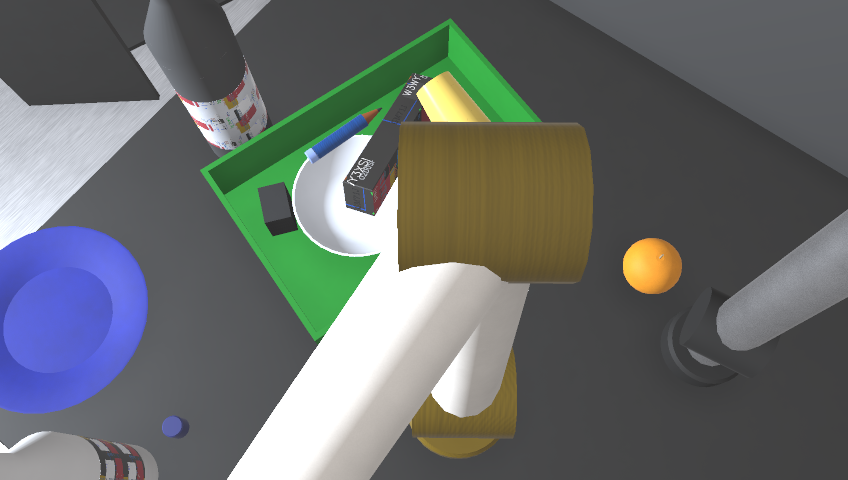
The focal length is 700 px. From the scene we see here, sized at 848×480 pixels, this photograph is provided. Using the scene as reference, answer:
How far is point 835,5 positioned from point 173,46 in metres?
0.694

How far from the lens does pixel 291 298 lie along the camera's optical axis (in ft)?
2.611

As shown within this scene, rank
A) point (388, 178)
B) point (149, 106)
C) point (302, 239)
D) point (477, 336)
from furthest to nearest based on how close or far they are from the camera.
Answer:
point (149, 106), point (302, 239), point (388, 178), point (477, 336)

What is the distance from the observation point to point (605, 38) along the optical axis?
100.2 cm

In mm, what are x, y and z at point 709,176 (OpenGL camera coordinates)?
(379, 84, -926)

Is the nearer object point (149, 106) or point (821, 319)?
point (821, 319)

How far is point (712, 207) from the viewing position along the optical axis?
0.911 meters

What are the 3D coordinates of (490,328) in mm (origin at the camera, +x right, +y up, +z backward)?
(45, -60, -474)

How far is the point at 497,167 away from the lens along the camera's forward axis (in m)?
0.358

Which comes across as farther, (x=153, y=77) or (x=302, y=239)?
(x=153, y=77)

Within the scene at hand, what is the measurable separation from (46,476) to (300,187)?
0.427m

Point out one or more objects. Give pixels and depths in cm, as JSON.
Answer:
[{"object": "plate", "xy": [66, 317], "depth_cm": 86.3}, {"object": "cylinder", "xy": [175, 427], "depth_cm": 79.7}]

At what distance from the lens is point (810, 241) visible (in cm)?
56.8

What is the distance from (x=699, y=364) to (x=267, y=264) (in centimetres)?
51.3

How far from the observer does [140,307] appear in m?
0.853

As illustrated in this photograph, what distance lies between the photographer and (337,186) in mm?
917

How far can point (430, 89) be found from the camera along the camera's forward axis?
83.8cm
